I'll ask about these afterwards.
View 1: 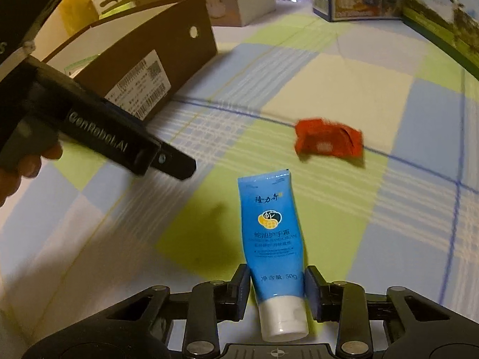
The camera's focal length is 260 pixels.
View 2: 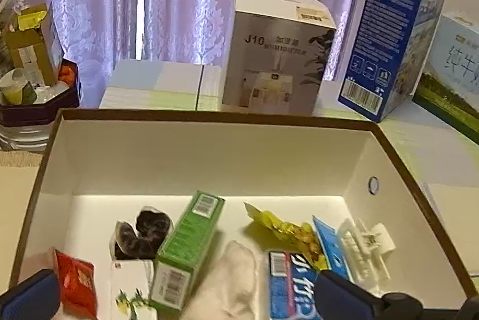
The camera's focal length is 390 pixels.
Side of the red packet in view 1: right.
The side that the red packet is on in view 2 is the left.
